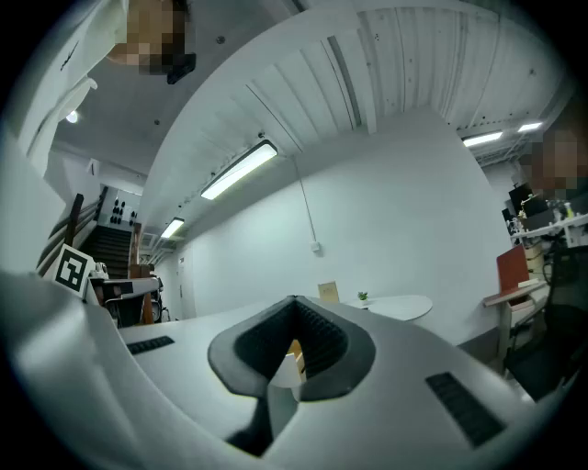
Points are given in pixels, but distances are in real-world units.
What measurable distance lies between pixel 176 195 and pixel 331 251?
2.877 meters

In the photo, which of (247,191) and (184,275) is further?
(184,275)

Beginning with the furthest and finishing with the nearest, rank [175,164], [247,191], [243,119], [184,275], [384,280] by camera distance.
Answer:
[184,275], [247,191], [175,164], [243,119], [384,280]

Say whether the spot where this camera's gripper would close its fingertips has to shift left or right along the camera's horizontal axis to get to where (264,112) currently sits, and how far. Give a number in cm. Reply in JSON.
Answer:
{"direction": "left", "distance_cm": 33.4}

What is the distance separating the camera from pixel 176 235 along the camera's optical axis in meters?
3.445

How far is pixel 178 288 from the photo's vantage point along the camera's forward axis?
3405 mm

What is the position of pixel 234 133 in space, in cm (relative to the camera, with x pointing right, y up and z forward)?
(-72.7, 114.5, 137.2)

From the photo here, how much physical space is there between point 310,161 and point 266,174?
76.5 centimetres

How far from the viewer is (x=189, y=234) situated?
11.185 ft

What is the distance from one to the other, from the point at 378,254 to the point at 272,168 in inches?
75.42

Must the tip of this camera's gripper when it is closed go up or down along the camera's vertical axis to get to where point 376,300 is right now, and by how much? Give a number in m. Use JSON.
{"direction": "down", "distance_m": 0.544}

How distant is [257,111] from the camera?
46.33 inches

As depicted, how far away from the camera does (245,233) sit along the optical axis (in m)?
2.114

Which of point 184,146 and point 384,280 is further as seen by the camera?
point 184,146

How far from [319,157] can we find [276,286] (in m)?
1.760

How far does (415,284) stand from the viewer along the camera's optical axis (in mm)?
954

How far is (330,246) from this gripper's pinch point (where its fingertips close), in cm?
136.4

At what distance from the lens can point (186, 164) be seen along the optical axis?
5.231 ft

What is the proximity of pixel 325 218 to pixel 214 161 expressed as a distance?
1.724m

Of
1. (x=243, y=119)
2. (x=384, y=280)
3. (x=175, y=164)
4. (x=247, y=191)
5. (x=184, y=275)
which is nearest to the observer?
(x=384, y=280)

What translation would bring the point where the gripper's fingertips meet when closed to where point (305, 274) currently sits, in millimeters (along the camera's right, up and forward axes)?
(111, -434, 1388)

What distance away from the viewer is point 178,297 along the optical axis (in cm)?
335.0

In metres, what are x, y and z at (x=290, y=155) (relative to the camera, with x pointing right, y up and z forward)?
(-0.079, 1.106, 1.912)

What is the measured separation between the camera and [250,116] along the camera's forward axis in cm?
120.9

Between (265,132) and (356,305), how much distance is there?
6.760 ft

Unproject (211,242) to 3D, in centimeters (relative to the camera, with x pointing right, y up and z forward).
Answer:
(-176.8, -26.6, 264.6)

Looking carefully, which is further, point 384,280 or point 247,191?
point 247,191
